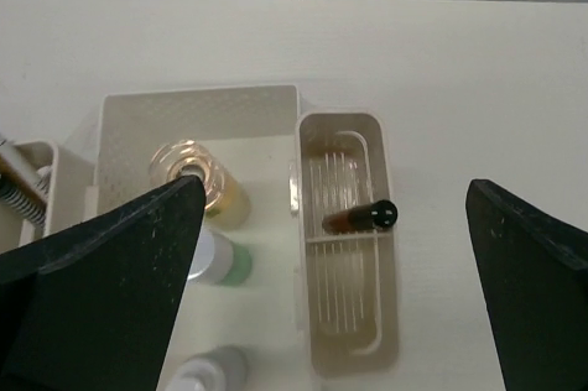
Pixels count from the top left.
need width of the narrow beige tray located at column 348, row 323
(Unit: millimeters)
43 mm

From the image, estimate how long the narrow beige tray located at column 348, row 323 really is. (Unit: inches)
4.8 in

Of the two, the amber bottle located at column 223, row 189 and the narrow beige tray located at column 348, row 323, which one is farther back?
the amber bottle

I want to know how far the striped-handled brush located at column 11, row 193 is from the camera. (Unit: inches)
9.8 in

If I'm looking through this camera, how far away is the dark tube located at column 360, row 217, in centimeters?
23.2 cm

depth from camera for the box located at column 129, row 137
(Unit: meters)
0.311 m

